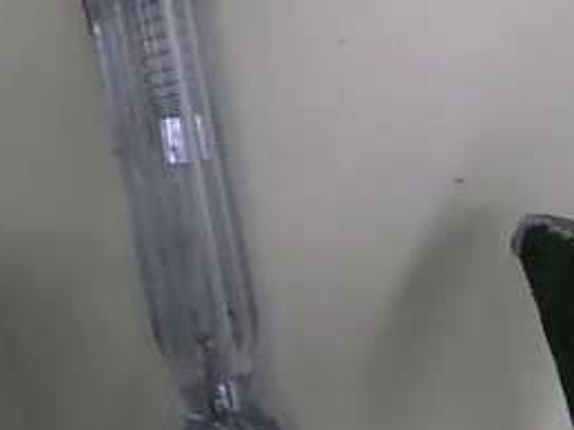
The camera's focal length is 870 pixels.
Camera distance of the spot at (207, 406) in cm?
=> 10.7 centimetres.
Now find how far the spot at (74, 5) is from the spot at (408, 397). Use cm.
=> 6.4 centimetres.
Camera distance of the spot at (74, 5) in cm?
=> 10.3 centimetres.
Find the depth of the spot at (313, 196). Use cm.
=> 10.9 centimetres.
How far off is the spot at (189, 18) from whoever took this picture in cm?
=> 10.4 centimetres.
I'd like to know the distance between the spot at (72, 114) and the spot at (189, 18). Use cm.
=> 1.9 centimetres.
The spot at (313, 196) to the spot at (207, 406), how far in cm?
=> 2.9 centimetres.
depth of the spot at (260, 222)
Use cm.
=> 10.9 centimetres.
